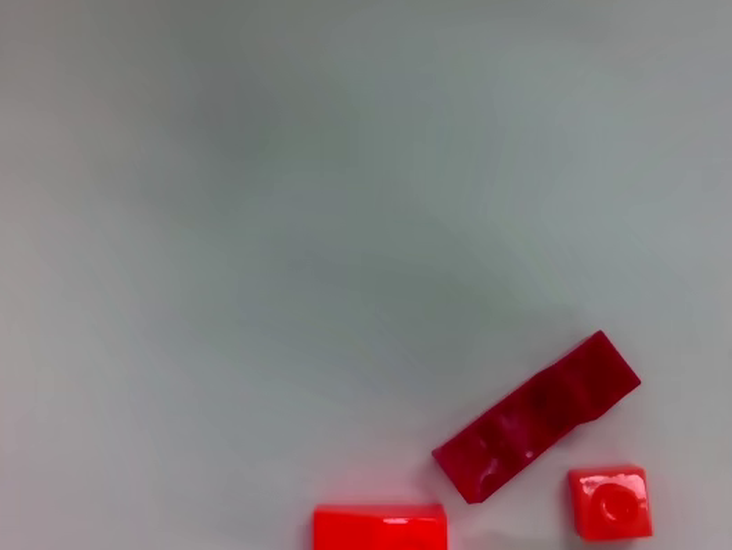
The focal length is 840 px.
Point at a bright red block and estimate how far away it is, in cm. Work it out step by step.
Position in the image: (379, 546)
Endpoints: (312, 546), (449, 546)
Size in pixels = 449 - 312 = 137 px
True size ~ 3.3 cm
Distance from the camera = focal length * true size / size in pixels = 840 * 3.3 / 137 = 20.2 cm
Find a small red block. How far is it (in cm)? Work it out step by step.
Position in the image: (610, 502)
Endpoints: (572, 509), (648, 499)
Size in pixels = sqrt((648 - 572)**2 + (509 - 499)**2) = 77 px
True size ~ 1.7 cm
Distance from the camera = focal length * true size / size in pixels = 840 * 1.7 / 77 = 18.5 cm
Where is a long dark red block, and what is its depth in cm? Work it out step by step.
Position in the image: (538, 416)
Endpoints: (450, 480), (622, 356)
Size in pixels = sqrt((622 - 450)**2 + (480 - 356)**2) = 212 px
True size ~ 5.0 cm
Distance from the camera = focal length * true size / size in pixels = 840 * 5.0 / 212 = 19.8 cm
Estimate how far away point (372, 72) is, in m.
0.22
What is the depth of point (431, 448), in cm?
21.0
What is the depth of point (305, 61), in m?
0.22
